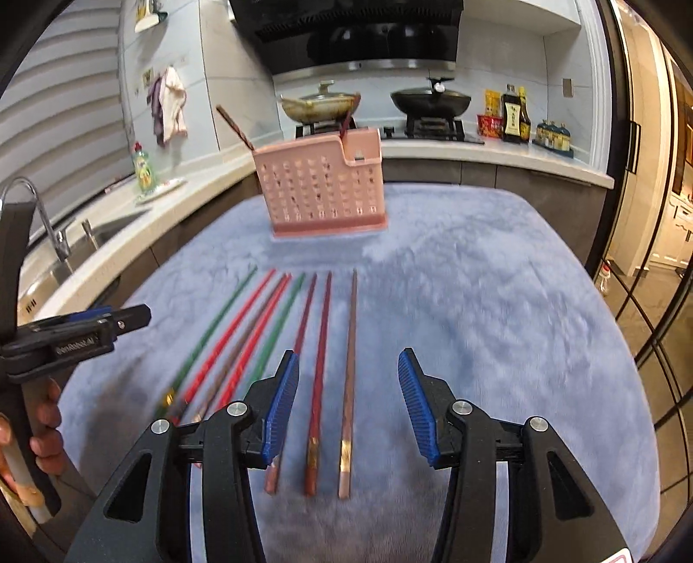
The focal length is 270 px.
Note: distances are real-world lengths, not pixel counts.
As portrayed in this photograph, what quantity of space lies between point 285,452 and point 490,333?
19.6 cm

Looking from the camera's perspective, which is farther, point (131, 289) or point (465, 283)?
point (131, 289)

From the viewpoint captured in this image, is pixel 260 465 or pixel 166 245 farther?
pixel 166 245

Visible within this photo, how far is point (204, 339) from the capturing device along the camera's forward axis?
0.842 feet

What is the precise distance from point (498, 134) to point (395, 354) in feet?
3.956

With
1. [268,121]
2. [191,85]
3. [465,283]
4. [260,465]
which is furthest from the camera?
[268,121]

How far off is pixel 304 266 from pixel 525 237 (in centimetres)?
32.8

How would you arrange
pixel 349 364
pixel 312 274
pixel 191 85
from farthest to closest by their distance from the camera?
pixel 191 85
pixel 312 274
pixel 349 364

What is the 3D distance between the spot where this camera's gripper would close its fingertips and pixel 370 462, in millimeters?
78

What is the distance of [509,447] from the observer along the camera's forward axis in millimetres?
61

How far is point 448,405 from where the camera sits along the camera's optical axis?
0.079m

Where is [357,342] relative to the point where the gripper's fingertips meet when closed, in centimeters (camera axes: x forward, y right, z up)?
(10.3, 0.7, -0.8)

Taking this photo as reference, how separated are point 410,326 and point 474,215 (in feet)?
0.925

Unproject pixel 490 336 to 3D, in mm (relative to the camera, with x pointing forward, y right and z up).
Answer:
(213, 126, -40)

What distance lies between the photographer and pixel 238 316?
0.278m

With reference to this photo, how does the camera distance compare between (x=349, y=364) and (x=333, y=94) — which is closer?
(x=349, y=364)

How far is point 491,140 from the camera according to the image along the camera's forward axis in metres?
0.857

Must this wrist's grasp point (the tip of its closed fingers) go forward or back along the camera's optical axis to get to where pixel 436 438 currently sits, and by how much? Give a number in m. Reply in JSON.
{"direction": "back", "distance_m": 0.063}

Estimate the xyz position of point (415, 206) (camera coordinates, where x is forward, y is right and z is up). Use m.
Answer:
(0.453, 0.120, 0.152)

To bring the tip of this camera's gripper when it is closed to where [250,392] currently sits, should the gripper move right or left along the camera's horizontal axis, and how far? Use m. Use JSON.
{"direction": "left", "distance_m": 0.036}

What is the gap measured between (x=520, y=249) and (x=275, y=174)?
14.44 inches

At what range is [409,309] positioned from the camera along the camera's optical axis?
0.256 metres

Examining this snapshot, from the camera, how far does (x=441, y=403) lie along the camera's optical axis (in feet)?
0.264

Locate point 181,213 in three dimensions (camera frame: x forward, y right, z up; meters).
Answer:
(0.516, -0.385, 0.181)

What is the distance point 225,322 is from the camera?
275 mm

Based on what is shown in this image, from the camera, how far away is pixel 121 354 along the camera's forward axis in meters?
0.246

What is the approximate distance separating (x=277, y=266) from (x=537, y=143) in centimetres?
134.8
